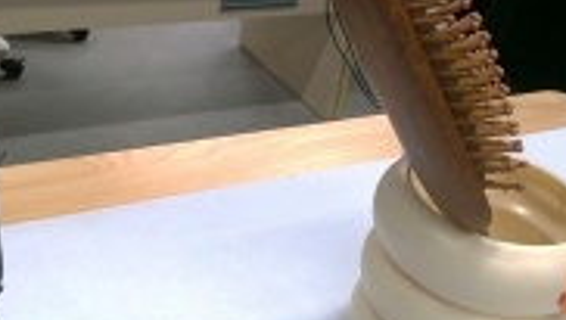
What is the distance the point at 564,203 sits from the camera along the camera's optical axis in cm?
31.9

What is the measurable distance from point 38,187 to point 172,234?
4.61 inches

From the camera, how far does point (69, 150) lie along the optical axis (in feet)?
5.290

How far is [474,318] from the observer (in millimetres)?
292

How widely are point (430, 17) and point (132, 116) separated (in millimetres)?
1625

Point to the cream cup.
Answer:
(474, 293)

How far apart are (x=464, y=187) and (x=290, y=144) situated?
1.015 feet

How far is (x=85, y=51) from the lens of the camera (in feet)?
6.915

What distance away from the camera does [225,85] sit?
6.626ft

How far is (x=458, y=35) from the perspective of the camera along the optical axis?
0.770 feet

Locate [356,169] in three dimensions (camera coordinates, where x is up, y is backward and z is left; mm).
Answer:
(-6, -507, -53)

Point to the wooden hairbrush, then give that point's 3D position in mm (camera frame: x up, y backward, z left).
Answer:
(415,69), at (31, -228, -44)

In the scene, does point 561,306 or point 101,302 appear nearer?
point 561,306

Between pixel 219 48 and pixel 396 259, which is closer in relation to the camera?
pixel 396 259

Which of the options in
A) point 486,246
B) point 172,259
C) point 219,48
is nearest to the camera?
point 486,246

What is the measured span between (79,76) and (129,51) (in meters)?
0.250

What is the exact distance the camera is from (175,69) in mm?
2074

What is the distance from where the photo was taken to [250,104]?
193.5 centimetres

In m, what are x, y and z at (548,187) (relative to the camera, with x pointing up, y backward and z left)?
(-0.013, -0.329, -0.125)
